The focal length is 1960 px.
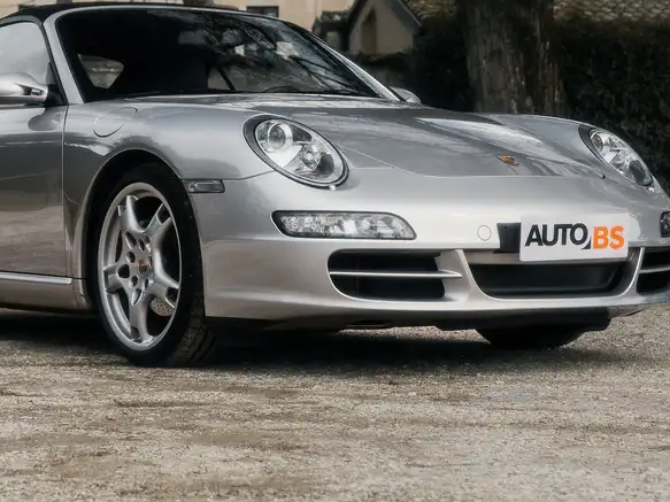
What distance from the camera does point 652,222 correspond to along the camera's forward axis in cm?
699

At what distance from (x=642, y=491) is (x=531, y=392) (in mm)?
1970

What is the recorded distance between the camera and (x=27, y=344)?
310 inches

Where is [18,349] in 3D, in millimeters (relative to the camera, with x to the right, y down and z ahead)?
(-1231, 385, 7615)

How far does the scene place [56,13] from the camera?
7.83m

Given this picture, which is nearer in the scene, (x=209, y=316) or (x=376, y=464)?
(x=376, y=464)

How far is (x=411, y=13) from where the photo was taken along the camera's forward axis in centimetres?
3595

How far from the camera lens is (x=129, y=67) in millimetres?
7653

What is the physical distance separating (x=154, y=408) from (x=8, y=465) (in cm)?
112

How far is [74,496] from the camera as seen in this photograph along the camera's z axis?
4143 millimetres

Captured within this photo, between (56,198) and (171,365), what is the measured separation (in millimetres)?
901

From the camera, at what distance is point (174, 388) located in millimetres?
6189

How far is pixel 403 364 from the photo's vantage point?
7.05 m

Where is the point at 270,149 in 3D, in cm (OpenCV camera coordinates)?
(-21, -34, 650)

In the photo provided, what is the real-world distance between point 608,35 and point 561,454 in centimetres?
2798

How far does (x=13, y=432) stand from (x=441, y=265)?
5.84 feet

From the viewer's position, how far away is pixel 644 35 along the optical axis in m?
32.7

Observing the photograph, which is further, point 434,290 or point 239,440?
point 434,290

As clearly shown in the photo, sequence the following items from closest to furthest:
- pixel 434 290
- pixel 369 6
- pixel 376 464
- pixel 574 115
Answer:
pixel 376 464, pixel 434 290, pixel 574 115, pixel 369 6

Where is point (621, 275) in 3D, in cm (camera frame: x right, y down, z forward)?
(99, 8, 688)

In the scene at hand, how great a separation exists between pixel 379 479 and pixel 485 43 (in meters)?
11.6

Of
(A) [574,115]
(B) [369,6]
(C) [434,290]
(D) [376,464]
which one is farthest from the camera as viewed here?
(B) [369,6]

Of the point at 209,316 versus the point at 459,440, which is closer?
the point at 459,440
